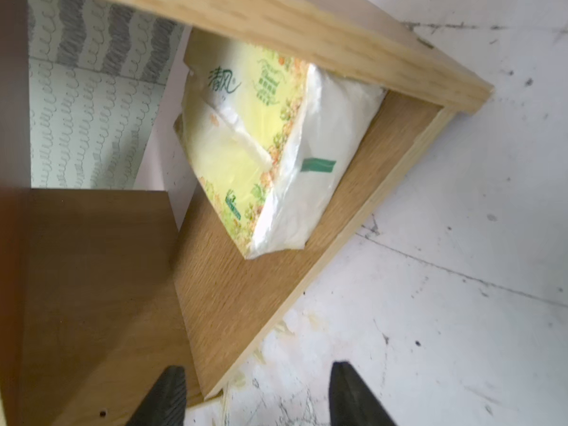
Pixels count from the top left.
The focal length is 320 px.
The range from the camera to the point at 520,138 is 0.125 metres.
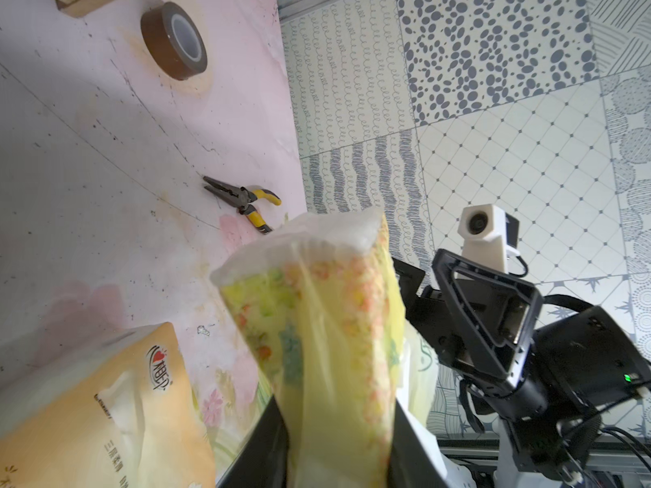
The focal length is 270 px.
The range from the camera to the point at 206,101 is 0.330 metres.
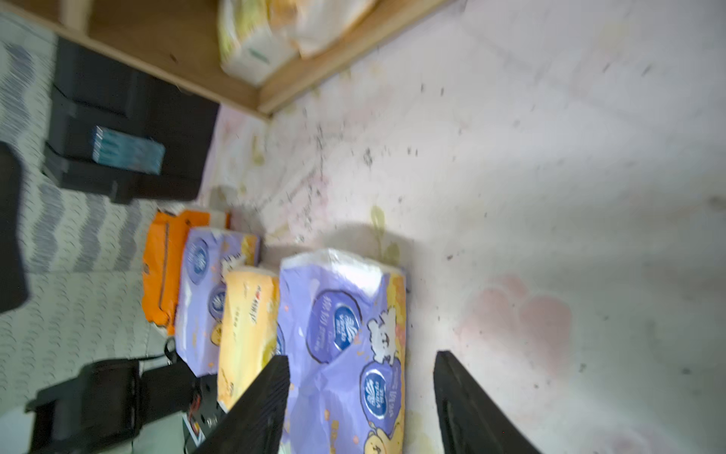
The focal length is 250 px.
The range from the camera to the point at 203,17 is 0.264 metres.
